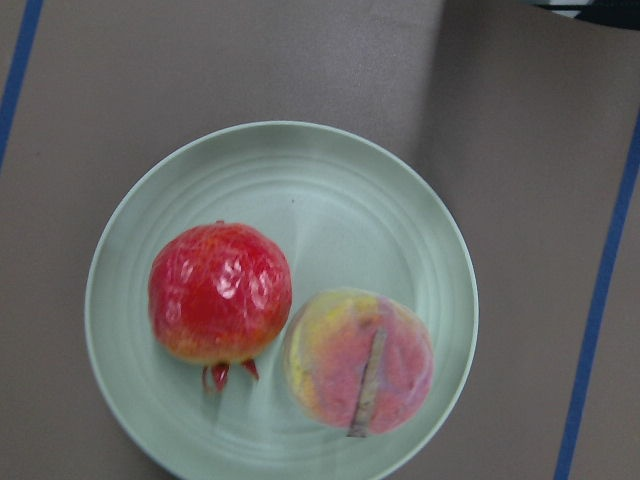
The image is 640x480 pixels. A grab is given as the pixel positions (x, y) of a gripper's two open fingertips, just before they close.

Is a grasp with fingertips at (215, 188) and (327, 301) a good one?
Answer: No

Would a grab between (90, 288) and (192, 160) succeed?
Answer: No

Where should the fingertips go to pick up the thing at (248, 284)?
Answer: [[167, 229], [277, 348]]

